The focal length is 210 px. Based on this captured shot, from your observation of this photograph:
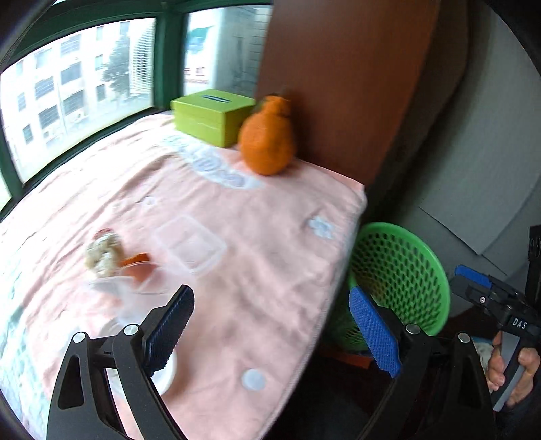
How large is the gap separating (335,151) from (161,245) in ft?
1.169

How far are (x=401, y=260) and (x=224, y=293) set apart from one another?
1.446 ft

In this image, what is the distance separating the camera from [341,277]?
0.267m

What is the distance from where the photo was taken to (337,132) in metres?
0.358

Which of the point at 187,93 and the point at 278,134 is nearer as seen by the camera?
the point at 278,134

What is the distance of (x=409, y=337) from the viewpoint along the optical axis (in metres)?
0.061

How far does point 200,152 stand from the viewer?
417 millimetres

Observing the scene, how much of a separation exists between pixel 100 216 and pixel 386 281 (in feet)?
2.187

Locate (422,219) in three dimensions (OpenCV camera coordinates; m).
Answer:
(0.519, -0.037, 0.569)

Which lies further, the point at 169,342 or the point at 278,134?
the point at 278,134

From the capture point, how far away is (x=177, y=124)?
1.561ft

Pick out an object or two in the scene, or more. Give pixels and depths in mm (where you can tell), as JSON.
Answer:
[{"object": "clear plastic tub", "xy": [189, 243]}, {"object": "pink blanket", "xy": [257, 237], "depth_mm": 285}]

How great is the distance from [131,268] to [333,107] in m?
0.407

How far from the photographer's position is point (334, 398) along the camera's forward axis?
0.249 m

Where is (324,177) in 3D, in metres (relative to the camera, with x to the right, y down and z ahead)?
(0.105, -0.103, 0.388)

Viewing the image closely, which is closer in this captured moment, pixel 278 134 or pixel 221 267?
pixel 221 267

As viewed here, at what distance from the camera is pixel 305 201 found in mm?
350

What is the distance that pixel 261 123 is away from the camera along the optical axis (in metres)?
0.323
